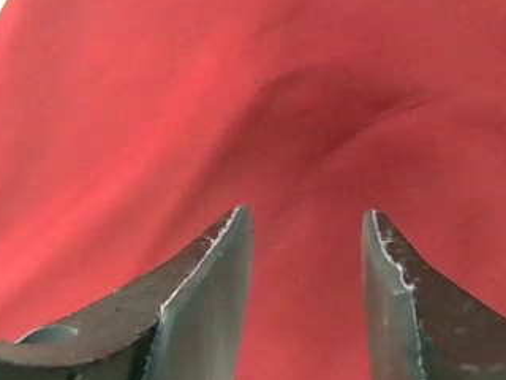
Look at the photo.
To line the gripper up with the maroon t-shirt located at column 505, row 8, it needs to move 63 millimetres to the right.
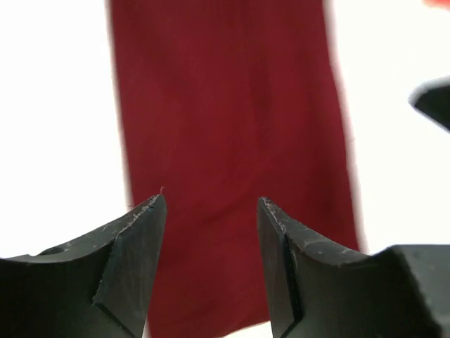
To line the gripper up with the maroon cloth located at column 232, row 114, it needs to move 16 millimetres to the right.
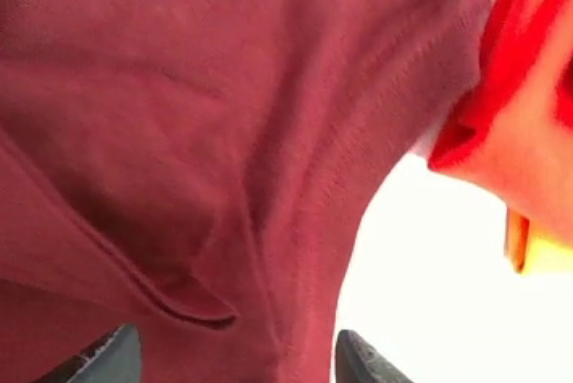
To line the gripper up with the maroon cloth located at column 55, row 110, it needs to move 42 millimetres to the left.
